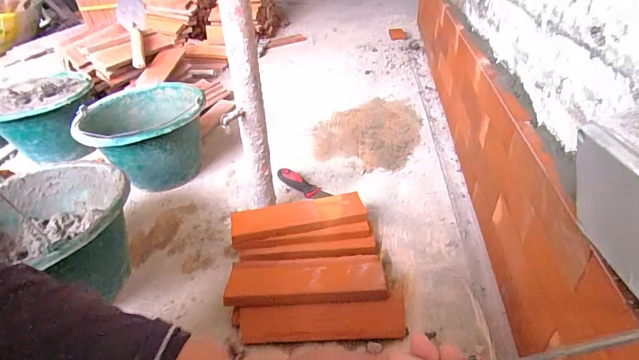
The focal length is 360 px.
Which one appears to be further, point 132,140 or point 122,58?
point 122,58

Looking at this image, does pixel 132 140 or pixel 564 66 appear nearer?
pixel 564 66

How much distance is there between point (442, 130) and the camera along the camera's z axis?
952 mm

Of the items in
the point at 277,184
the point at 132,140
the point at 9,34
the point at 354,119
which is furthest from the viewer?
the point at 9,34

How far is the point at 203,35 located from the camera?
170.5cm

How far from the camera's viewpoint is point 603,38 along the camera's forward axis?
1.165 ft

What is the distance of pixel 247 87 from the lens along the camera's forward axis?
536mm

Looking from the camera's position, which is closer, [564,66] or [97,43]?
[564,66]

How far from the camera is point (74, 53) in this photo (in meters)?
1.069

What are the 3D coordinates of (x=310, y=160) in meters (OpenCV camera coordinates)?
(-0.022, -0.049, 0.891)

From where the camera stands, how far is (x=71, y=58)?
42.35 inches

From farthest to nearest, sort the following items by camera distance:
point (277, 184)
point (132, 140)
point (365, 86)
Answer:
point (365, 86) → point (277, 184) → point (132, 140)

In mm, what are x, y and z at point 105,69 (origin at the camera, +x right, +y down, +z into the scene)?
(-620, -320, 1059)

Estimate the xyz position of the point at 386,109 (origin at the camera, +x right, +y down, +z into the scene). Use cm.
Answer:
(19.8, -21.0, 106.6)

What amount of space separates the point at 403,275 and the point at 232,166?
0.509 m

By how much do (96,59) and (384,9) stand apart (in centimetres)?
142.7

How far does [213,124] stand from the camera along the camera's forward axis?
107.0 centimetres

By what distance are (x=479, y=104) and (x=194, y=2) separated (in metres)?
1.425

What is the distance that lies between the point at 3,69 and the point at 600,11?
2329 millimetres

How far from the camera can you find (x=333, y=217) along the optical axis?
61.8cm

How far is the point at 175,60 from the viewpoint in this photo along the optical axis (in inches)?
45.19

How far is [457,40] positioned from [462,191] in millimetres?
414

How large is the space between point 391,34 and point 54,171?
1365 millimetres
